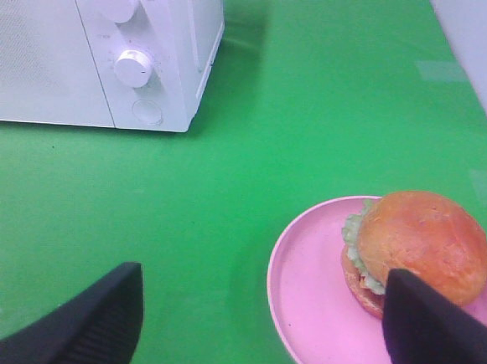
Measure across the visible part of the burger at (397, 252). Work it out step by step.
Physical size ≈ 12.0 cm
Edges: (341, 261), (486, 240)
Size in the image = sqrt((486 - 341)^2 + (261 - 240)^2) = 147 px
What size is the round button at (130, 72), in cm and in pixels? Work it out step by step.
Physical size ≈ 3.7 cm
Edges: (125, 83), (141, 52)
Size in the image = sqrt((141 - 125)^2 + (83 - 52)^2) = 35 px
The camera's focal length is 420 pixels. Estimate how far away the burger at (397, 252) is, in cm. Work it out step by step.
Depth = focal length * physical size / size in the image = 420 * 12.0 / 147 = 34.3 cm
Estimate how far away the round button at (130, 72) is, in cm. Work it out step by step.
Depth = focal length * physical size / size in the image = 420 * 3.7 / 35 = 44.4 cm
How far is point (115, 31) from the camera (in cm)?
42.6
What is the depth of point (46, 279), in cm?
39.7
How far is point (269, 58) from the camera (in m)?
0.664
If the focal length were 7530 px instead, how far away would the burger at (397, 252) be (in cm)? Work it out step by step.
Depth = focal length * physical size / size in the image = 7530 * 12.0 / 147 = 614.7 cm
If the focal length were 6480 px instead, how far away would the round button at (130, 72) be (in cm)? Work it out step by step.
Depth = focal length * physical size / size in the image = 6480 * 3.7 / 35 = 685.0 cm
